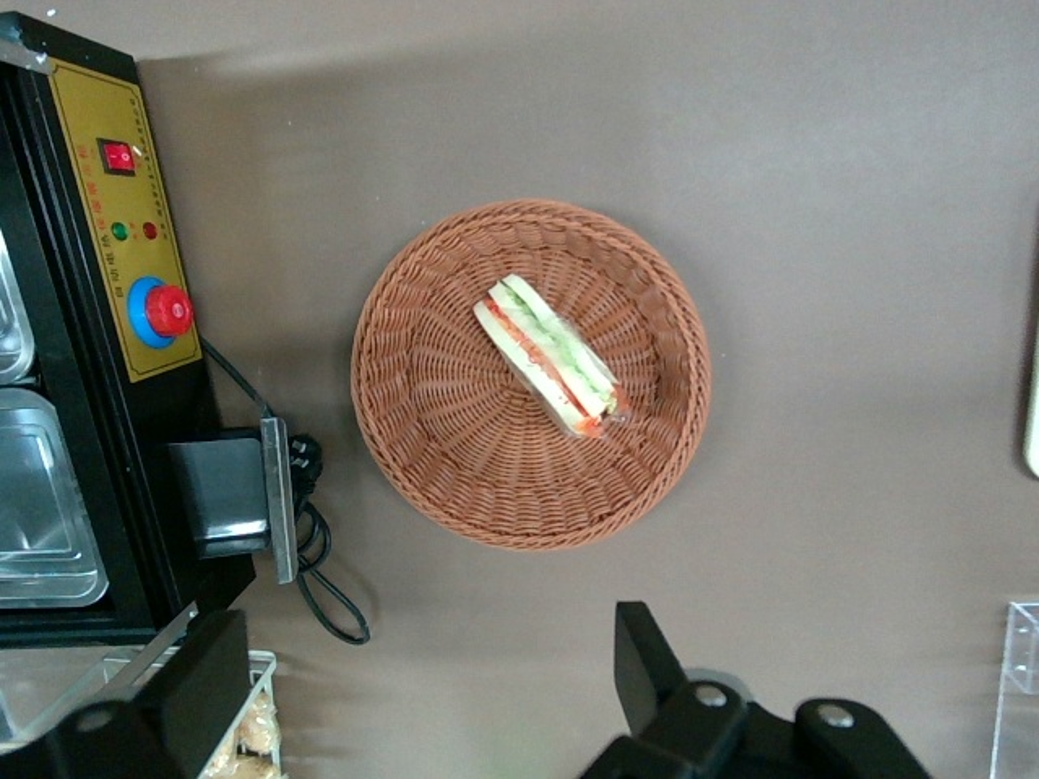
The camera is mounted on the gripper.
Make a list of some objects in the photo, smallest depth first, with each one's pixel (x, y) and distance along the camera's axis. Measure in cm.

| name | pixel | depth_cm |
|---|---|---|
| wrapped sandwich | [577, 388] | 44.2 |
| clear plastic container | [17, 340] | 46.1 |
| clear plastic container | [49, 557] | 52.0 |
| wicker basket | [440, 413] | 57.0 |
| packaged bread | [258, 732] | 64.2 |

